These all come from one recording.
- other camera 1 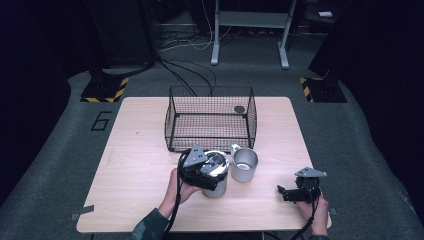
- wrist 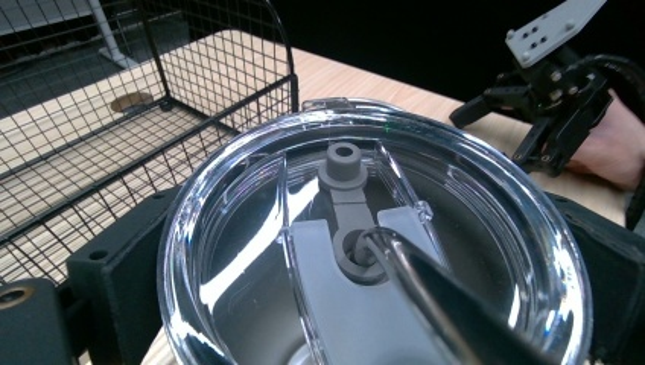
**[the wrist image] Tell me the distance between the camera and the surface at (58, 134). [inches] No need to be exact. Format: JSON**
{"value_in": 14}

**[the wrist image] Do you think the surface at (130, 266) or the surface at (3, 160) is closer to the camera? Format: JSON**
{"value": "surface at (130, 266)"}

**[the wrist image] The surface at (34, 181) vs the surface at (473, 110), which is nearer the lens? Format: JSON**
{"value": "surface at (34, 181)"}

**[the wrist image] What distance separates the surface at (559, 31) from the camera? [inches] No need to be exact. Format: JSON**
{"value_in": 10}

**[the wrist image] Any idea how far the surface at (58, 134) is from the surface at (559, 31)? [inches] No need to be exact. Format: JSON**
{"value_in": 19}

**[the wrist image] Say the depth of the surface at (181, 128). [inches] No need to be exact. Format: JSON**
{"value_in": 14}

